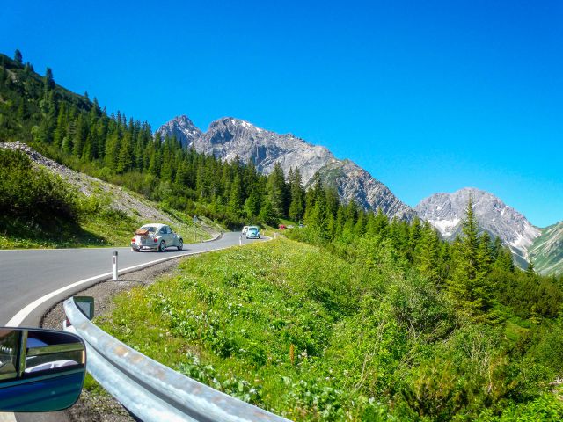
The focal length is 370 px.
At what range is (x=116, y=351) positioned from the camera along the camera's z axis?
3.02 meters

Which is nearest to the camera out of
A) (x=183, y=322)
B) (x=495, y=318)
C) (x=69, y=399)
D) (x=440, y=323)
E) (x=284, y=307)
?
(x=69, y=399)

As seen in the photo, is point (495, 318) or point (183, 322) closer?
point (183, 322)

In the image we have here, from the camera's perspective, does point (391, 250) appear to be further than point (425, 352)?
Yes

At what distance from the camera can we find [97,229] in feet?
95.3

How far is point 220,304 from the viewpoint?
1057 centimetres

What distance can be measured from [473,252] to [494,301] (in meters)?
6.17

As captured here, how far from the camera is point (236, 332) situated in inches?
336

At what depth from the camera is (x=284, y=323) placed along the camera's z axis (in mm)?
11430

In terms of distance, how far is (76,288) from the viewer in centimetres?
905

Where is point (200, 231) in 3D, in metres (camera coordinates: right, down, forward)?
(-12.40, 3.15, 56.69)

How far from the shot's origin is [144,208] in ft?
156

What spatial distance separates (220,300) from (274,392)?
5.75 m

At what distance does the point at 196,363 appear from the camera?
5289 mm

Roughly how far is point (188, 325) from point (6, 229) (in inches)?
661

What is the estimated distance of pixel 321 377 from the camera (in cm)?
717

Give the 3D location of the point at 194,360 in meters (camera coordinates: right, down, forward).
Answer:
(-1.25, 2.16, 5.38)

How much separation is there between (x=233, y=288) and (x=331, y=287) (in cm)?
1072

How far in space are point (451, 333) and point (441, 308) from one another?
8.76 feet

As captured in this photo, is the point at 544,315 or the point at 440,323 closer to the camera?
the point at 440,323

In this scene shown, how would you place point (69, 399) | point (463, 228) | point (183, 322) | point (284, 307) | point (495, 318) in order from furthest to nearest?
point (463, 228), point (495, 318), point (284, 307), point (183, 322), point (69, 399)

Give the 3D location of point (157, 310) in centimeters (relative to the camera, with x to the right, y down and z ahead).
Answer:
(-275, 222, 827)

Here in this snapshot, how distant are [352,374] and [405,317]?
17.2 metres
